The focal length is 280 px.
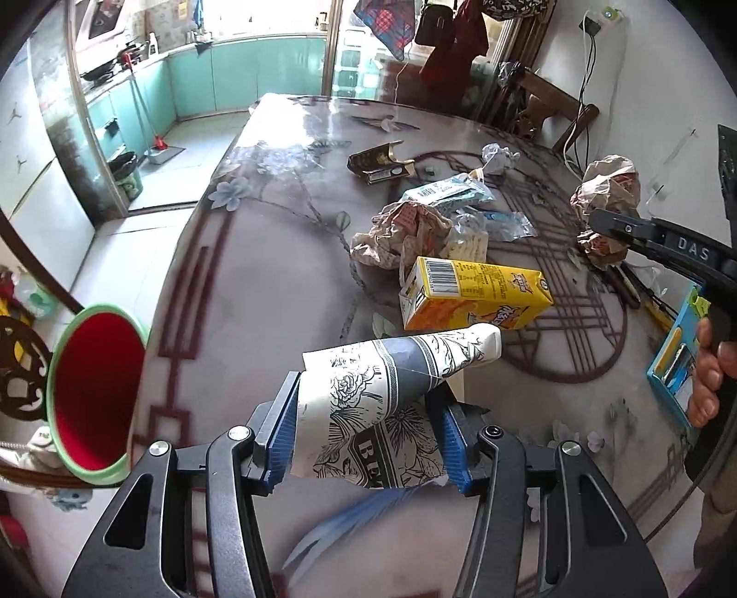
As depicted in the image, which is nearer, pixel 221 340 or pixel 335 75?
pixel 221 340

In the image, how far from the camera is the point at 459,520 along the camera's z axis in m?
0.161

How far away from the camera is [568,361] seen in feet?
0.811

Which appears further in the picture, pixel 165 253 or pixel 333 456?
pixel 165 253

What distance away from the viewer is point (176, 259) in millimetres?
244

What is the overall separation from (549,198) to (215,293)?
55.5 cm

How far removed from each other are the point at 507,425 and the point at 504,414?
0.010 m

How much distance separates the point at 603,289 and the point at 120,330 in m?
0.722

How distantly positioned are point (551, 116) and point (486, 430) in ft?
3.414

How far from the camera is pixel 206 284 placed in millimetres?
235

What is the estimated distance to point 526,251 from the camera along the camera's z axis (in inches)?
12.75

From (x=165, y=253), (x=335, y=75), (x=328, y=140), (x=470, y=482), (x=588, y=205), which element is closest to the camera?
(x=470, y=482)

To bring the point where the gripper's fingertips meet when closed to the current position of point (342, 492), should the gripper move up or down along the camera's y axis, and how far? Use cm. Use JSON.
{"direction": "down", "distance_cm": 10.0}

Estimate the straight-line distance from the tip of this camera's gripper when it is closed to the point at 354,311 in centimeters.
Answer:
11.6

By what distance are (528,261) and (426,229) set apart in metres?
0.183

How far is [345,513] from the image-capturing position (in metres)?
0.158

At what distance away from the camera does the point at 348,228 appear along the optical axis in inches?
11.56

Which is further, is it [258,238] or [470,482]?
[258,238]

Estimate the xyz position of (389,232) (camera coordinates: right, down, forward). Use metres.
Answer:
(0.022, -0.059, 0.231)

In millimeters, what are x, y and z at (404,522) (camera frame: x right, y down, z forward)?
(30, 160, 158)

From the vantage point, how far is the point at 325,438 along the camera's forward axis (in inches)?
3.14

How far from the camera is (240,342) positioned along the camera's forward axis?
0.700 ft

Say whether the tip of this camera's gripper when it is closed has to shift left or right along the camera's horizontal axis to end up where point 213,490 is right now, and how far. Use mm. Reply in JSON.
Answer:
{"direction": "left", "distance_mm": 38}

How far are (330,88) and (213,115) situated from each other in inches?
72.01

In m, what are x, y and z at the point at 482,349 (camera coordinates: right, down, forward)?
(0.046, 0.018, 0.101)

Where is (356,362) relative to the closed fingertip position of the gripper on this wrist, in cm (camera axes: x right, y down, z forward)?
(-0.2, -1.5, -3.8)

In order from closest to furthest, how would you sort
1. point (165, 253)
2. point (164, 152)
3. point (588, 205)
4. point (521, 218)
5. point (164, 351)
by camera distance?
point (588, 205)
point (164, 351)
point (521, 218)
point (165, 253)
point (164, 152)
